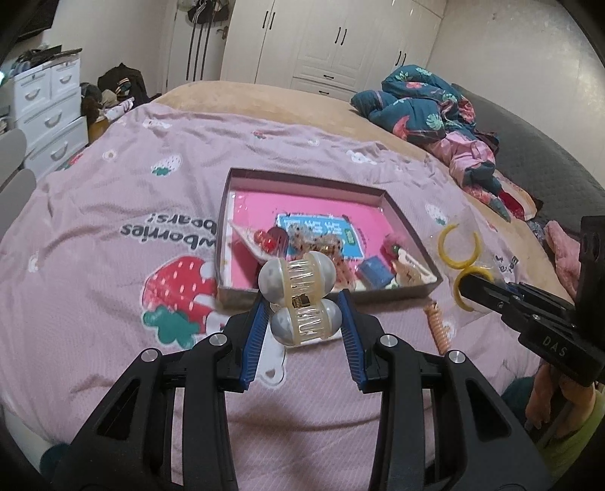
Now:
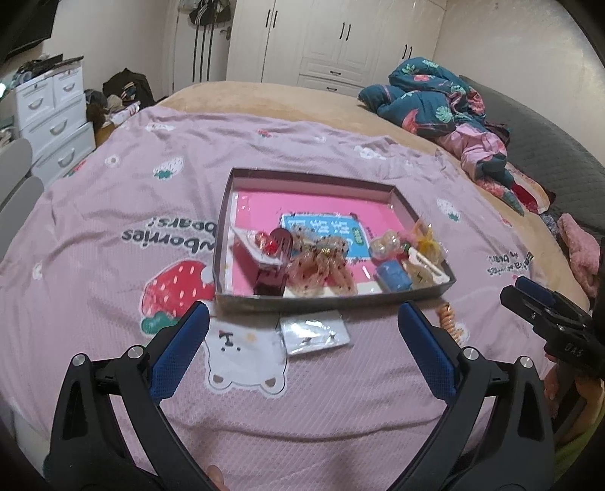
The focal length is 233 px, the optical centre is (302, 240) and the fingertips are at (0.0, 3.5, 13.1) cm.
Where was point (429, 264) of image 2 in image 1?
[417, 264]
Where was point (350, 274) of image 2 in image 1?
[349, 269]
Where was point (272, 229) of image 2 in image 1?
[269, 227]
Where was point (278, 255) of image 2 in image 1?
[275, 252]
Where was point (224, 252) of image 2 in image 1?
[223, 249]
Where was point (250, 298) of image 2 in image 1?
[251, 292]
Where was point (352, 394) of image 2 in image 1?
[347, 384]
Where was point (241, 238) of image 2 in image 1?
[241, 235]
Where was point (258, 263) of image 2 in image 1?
[258, 260]
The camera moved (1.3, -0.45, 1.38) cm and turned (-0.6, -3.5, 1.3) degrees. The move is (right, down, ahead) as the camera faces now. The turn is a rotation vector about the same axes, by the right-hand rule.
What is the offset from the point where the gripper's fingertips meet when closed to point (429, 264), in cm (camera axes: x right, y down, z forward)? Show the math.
In image 1: (417, 264)
Lens distortion: too large to triangulate
Estimated depth: about 29.3 cm
Right of the camera: about 18.0 cm
Down from the camera: about 3.3 cm
Offset = (right, down, depth) - fingertips = (18.0, 3.3, 29.3) - (0.0, 3.5, 13.1) = (18.0, -0.2, 16.2) cm
Between the fingers? no
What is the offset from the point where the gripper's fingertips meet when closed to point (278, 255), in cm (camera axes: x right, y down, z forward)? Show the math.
In image 1: (275, 252)
Lens distortion: small
Corrected for the turn = (275, 252) rotated by (0.6, 3.5, -1.3) degrees = (290, 250)
Shift in x = 290 - 278 = 12 px
Pixels from centre = 290 - 302 = -12 px
Depth = (focal length * move right - pixels from centre * move ahead) / shift = (233 * 1.3 - (-12) * 1.38) / 12 = (302.9 - (-16.56)) / 12 = 319.46 / 12 = 26.6 cm
Right of the camera = (x - centre x) * depth / focal length = (278 - 302) * 26.6 / 233 = -2.7 cm
Down from the camera = (y - centre y) * depth / focal length = (255 - 240) * 26.6 / 233 = 1.7 cm
Offset = (right, down, depth) - fingertips = (-2.7, 1.7, 26.6) - (0.0, 3.5, 13.1) = (-2.7, -1.8, 13.5) cm
Between the fingers? no
